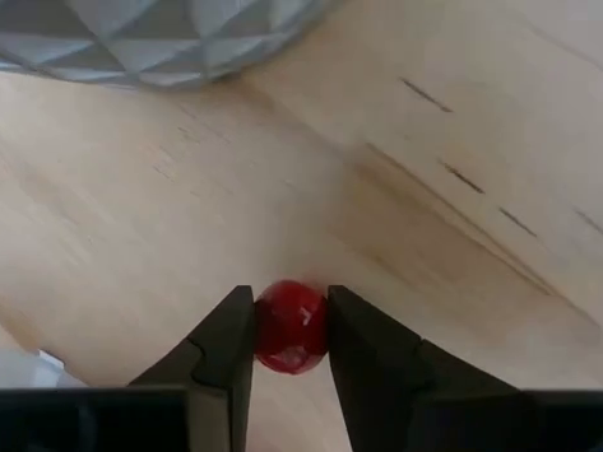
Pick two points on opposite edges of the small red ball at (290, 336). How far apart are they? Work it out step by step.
True size ≈ 2.3 cm
Edge pixels: (289, 373), (294, 281)
Size in the image = √((294 - 289)² + (373 - 281)²) = 92 px
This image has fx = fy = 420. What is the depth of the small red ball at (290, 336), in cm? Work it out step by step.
Distance from the camera = focal length × true size / size in the image = 420 × 2.3 / 92 = 10.5 cm
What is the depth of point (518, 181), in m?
0.094
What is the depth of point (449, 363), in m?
0.066
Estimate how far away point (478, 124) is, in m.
0.094
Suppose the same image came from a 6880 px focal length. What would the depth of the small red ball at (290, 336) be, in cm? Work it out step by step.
Distance from the camera = focal length × true size / size in the image = 6880 × 2.3 / 92 = 172.0 cm
